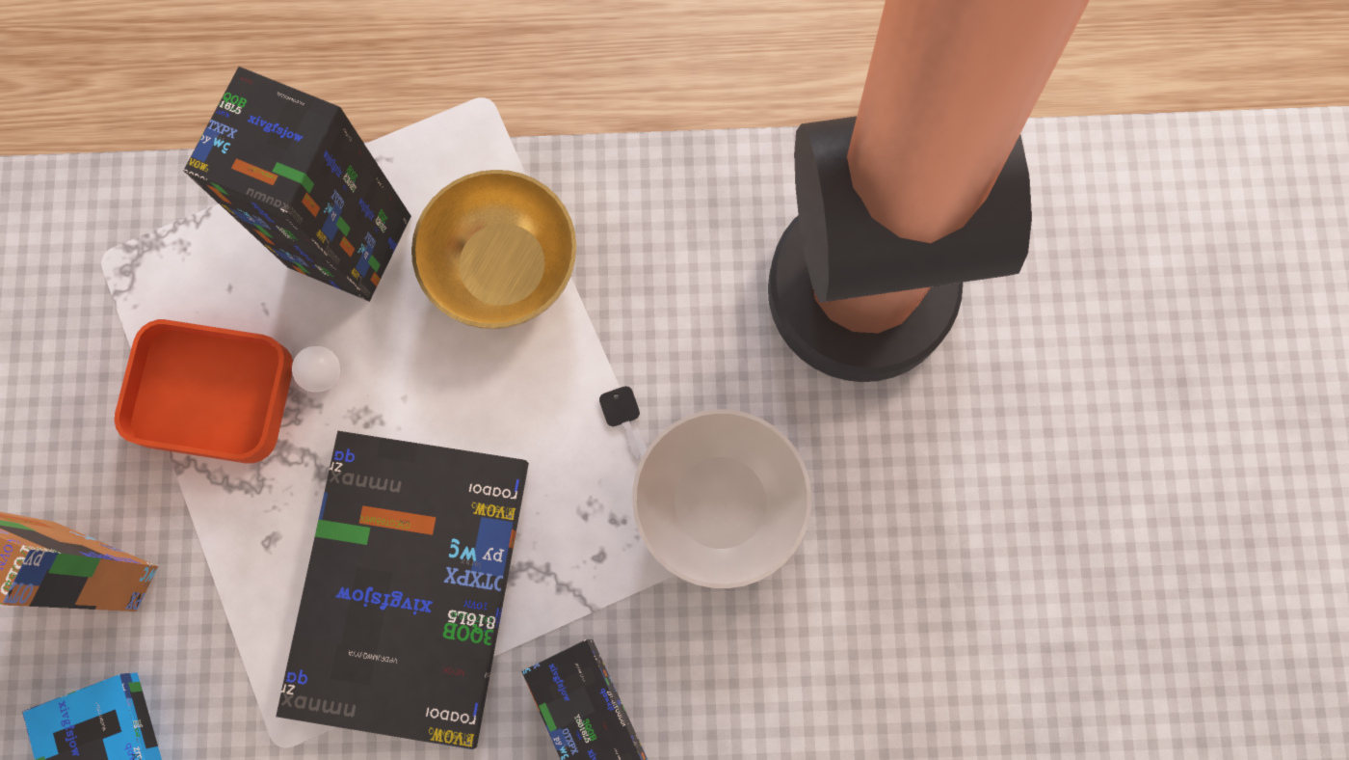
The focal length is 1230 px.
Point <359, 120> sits 191cm from the camera.
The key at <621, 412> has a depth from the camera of 90cm.
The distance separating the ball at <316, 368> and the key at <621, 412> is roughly 22cm.
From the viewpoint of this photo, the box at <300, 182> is 73cm away.
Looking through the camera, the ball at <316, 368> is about 88cm away.
